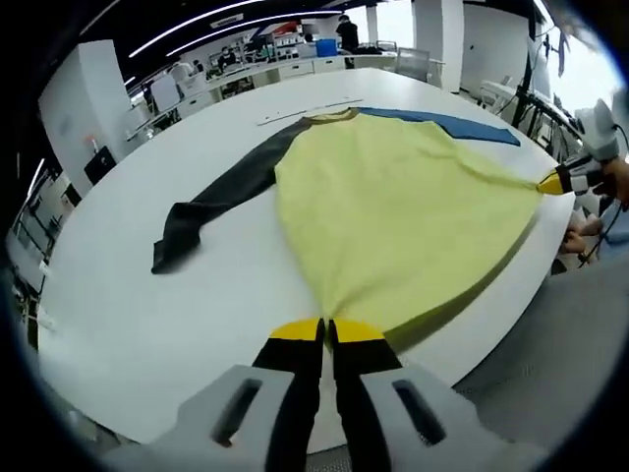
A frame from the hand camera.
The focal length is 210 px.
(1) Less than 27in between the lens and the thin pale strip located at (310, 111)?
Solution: Yes
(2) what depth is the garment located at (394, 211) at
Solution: Approx. 8.6in
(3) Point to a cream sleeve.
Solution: No cream sleeve visible
